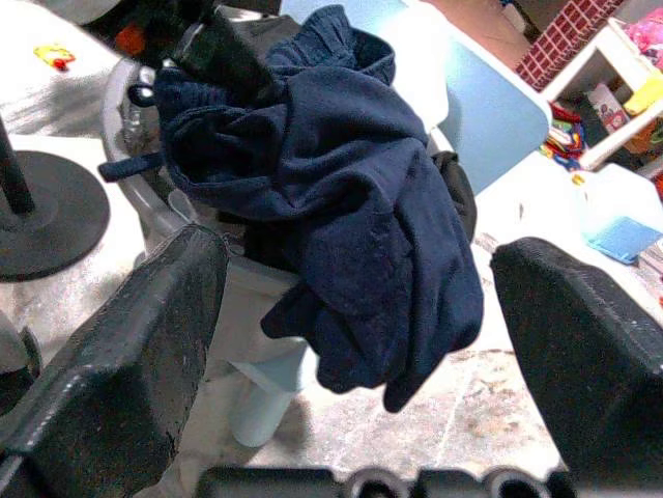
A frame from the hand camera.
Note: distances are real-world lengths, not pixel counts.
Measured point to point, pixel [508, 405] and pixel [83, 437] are 111.0 centimeters apart.
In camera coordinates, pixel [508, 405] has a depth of 100.4 centimeters.
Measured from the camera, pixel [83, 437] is 5.7 centimeters away.
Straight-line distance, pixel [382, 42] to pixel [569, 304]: 35.9 centimeters.
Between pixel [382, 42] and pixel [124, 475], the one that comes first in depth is pixel [124, 475].
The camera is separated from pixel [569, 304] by 7.5 centimeters.
